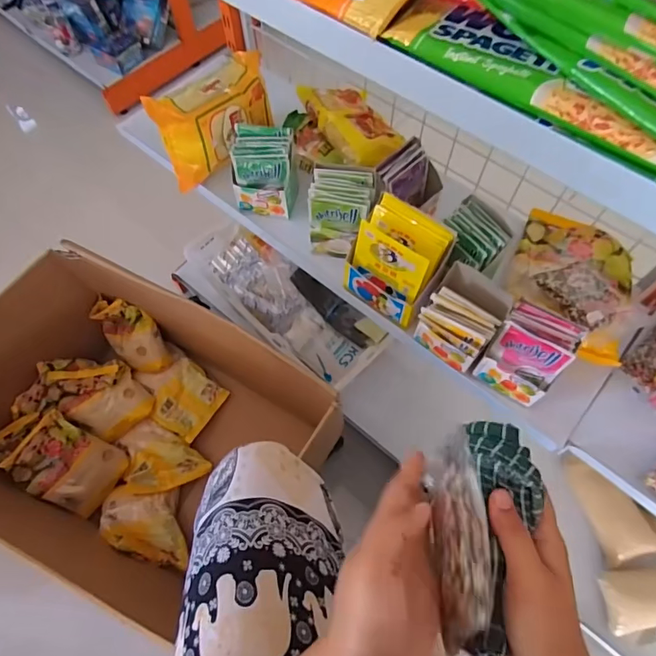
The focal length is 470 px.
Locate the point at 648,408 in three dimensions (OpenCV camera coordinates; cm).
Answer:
(39.0, 9.7, 57.0)

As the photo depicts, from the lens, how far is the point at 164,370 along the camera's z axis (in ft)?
3.35

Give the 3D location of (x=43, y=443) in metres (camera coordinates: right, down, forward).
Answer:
(-0.548, 0.222, 0.903)

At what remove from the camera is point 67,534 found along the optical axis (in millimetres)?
983

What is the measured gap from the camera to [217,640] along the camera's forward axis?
0.43 metres

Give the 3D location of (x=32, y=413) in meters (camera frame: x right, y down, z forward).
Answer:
(-0.583, 0.168, 0.924)

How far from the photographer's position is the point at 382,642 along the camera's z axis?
25.5 centimetres

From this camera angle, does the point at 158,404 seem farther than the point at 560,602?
Yes

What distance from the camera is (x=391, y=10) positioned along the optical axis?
342 mm

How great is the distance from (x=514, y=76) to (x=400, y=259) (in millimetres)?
275

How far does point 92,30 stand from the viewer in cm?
155.9

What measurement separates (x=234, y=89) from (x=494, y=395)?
572 millimetres

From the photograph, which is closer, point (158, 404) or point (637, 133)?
point (637, 133)

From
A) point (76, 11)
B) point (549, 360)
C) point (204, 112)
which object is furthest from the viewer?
point (76, 11)

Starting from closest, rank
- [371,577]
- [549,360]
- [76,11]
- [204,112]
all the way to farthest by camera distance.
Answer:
[371,577], [549,360], [204,112], [76,11]

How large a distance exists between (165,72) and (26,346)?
1.19 metres

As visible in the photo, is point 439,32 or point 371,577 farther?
point 439,32

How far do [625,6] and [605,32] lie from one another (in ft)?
0.05

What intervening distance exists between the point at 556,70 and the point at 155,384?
93.1cm

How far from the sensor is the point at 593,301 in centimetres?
57.5

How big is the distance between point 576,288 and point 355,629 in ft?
1.60

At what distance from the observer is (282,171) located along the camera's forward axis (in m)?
0.67

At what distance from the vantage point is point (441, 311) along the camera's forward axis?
0.54 metres
